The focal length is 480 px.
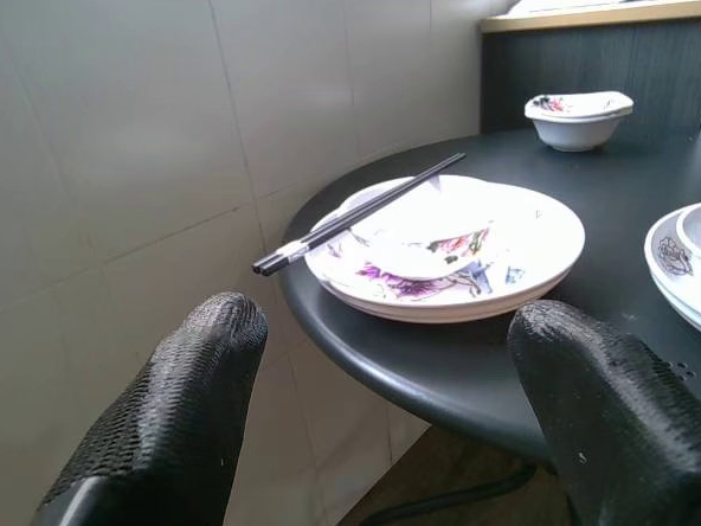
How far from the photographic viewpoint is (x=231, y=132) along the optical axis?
1.791 feet

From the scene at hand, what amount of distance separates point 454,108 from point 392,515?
693mm

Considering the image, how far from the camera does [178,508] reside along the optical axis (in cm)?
6.3

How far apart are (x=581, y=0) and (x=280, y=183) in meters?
0.613

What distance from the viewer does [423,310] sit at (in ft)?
1.006

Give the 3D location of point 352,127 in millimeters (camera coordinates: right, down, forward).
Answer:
(4, -194, 686)

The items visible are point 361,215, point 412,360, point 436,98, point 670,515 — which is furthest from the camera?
point 436,98

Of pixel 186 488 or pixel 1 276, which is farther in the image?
pixel 1 276

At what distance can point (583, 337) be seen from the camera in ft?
0.259

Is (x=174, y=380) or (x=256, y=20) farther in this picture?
(x=256, y=20)

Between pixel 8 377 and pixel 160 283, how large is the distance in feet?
0.528

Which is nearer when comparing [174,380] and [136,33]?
[174,380]

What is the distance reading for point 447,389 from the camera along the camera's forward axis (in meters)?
0.280

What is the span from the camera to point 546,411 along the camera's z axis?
0.090 m

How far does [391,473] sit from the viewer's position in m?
1.020

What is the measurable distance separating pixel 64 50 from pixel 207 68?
135mm

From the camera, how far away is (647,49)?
0.700m

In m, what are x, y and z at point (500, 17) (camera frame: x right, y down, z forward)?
(0.264, -0.432, 0.834)

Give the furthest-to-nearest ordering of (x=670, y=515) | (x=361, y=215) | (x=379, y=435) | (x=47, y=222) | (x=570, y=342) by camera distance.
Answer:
1. (x=379, y=435)
2. (x=47, y=222)
3. (x=361, y=215)
4. (x=570, y=342)
5. (x=670, y=515)

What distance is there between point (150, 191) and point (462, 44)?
23.91 inches

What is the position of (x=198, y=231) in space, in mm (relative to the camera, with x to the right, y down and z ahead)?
(-172, -36, 549)

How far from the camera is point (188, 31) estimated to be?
0.483m

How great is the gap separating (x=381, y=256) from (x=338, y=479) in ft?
2.130
